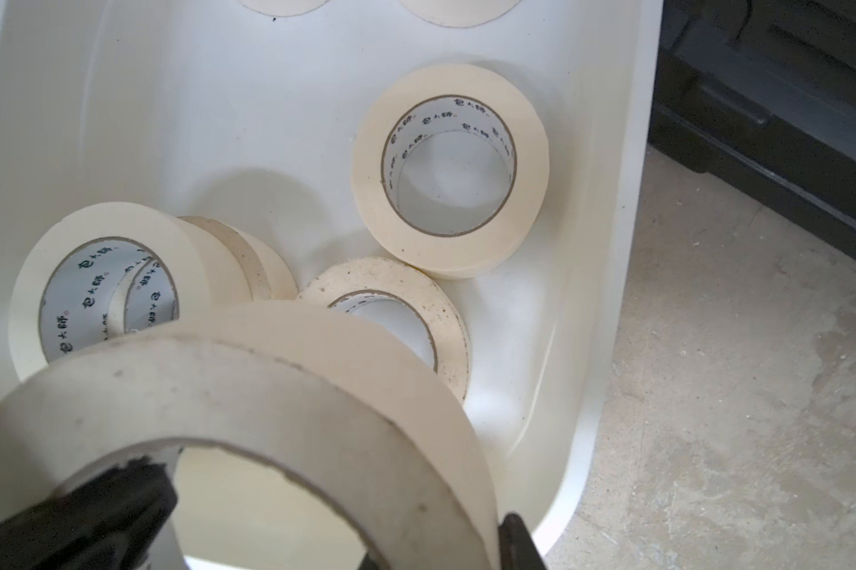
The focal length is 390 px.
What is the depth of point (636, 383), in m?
0.252
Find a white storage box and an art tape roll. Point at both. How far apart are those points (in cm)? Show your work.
White storage box: at (167, 99), depth ≈ 28.1 cm
Art tape roll: at (448, 96), depth ≈ 23.3 cm
Difference across the image ≈ 20.5 cm
Depth difference = 28.1 - 23.3 = 4.8 cm
Straight-line distance = sqrt(difference across the image^2 + depth difference^2) = sqrt(20.5^2 + 4.8^2) = 21.1 cm
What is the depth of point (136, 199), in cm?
27.3
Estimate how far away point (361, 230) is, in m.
0.270
